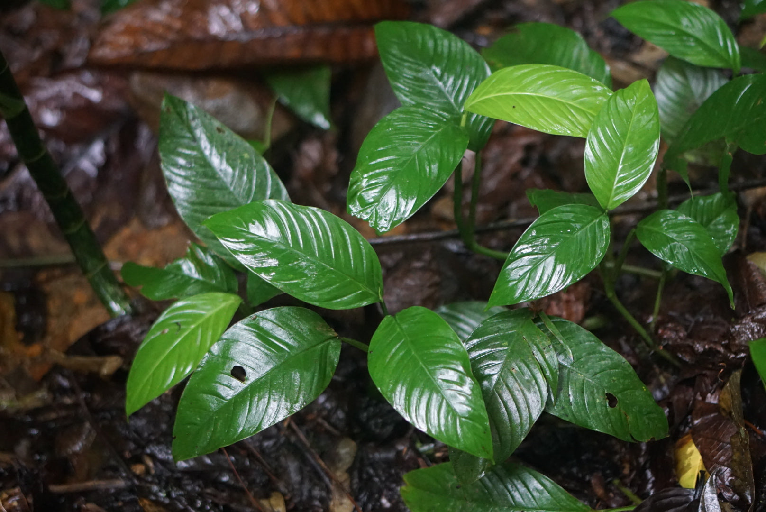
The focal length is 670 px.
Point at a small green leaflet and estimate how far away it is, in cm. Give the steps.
Location: (302, 253)
Opposite edges: (213, 216), (381, 287)
Size in pixels = √((381 − 213)² + (287 − 216)²) = 182 px
Real size ≈ 10.0 cm
Depth = focal length × real size ÷ size in pixels = 670 × 10.0 ÷ 182 = 36.8 cm
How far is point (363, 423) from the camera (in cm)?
46.0
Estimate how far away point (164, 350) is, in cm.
37.4
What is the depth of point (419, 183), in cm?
36.8
